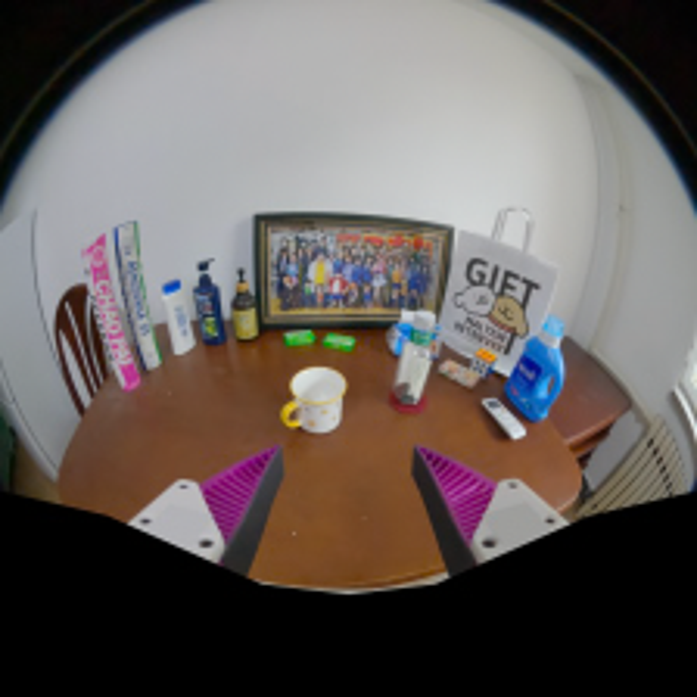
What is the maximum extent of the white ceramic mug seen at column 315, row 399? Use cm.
12.2 centimetres.
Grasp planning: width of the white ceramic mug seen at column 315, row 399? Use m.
0.078 metres.
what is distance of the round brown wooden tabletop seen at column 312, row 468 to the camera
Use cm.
41.9 centimetres.
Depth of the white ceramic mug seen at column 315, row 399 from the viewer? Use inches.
17.0 inches.
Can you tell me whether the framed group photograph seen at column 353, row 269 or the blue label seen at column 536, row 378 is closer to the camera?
The blue label.
